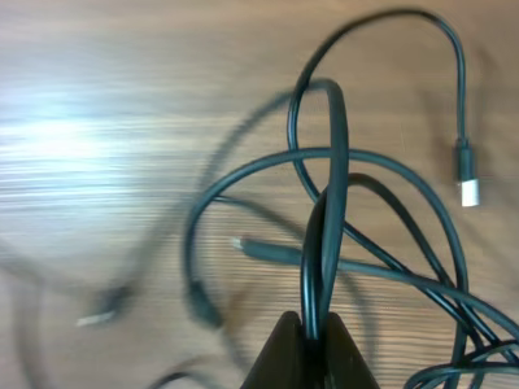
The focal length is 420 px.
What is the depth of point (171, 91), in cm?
23.6
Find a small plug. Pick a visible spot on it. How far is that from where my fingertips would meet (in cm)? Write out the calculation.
Where the fingertips would meet: pixel (311, 332), depth ≈ 9.5 cm
Small plug: pixel (465, 157), depth ≈ 21.1 cm
Forward = object depth - fingertip depth = 21.1 - 9.5 = 11.6 cm
Right of the fingertips ≈ 7.7 cm
Down from the fingertips ≈ -4.5 cm
Distance = sqrt(forward^2 + right^2 + down^2) = sqrt(11.6^2 + 7.7^2 + (-4.5)^2) = 14.6 cm
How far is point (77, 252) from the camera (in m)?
0.235
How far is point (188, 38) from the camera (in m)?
0.238
